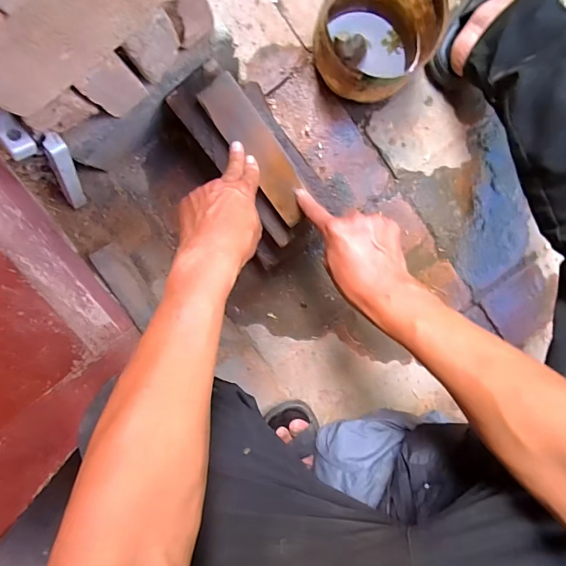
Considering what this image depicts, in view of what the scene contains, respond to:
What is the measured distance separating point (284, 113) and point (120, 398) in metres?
0.483

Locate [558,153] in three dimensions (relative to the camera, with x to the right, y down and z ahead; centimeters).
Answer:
(30.4, -14.3, 43.9)

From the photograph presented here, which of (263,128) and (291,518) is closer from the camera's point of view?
(291,518)

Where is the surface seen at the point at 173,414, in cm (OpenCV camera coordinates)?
(-7.6, 9.1, 27.5)

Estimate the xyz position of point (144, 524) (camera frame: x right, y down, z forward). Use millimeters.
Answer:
(-84, 146, 241)

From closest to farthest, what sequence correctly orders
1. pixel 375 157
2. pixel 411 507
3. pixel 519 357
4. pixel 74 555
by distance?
pixel 74 555
pixel 519 357
pixel 411 507
pixel 375 157

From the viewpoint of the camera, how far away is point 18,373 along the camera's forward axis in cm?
45.2

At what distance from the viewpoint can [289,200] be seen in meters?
0.511

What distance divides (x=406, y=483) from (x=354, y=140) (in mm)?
479

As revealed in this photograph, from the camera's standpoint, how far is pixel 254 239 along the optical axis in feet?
1.305

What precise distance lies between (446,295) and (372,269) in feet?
1.025

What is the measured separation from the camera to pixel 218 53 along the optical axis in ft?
1.613

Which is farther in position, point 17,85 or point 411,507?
point 411,507

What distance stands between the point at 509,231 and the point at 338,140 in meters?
0.316

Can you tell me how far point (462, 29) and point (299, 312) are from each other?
18.43 inches

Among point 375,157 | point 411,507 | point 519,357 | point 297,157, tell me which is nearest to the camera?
point 519,357

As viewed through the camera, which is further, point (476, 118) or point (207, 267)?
point (476, 118)

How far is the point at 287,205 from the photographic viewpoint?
510 mm

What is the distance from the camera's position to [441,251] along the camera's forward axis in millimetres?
646

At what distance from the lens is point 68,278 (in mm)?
569

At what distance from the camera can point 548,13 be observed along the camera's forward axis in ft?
1.558

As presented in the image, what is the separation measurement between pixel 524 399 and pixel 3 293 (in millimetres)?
585

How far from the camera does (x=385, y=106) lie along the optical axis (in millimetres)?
610
